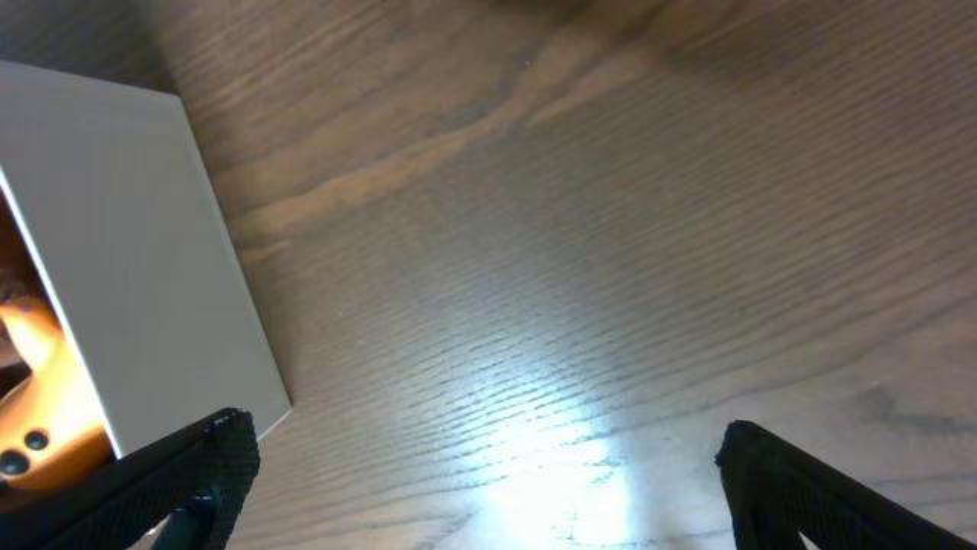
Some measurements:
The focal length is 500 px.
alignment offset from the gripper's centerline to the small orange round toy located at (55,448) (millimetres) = left 209; down 105
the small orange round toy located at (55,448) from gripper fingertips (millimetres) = 258
